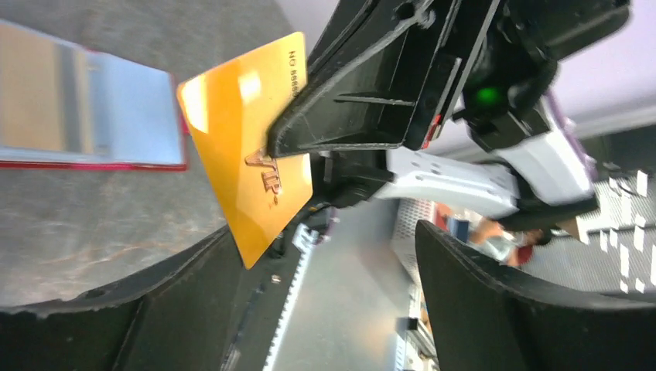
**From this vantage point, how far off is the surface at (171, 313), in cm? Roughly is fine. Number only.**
8

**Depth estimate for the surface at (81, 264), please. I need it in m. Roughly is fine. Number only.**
0.25

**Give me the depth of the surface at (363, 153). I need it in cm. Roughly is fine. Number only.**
39

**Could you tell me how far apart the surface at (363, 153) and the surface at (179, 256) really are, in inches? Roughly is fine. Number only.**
12

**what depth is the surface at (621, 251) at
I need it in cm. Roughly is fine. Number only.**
320

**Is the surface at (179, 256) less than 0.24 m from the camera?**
yep

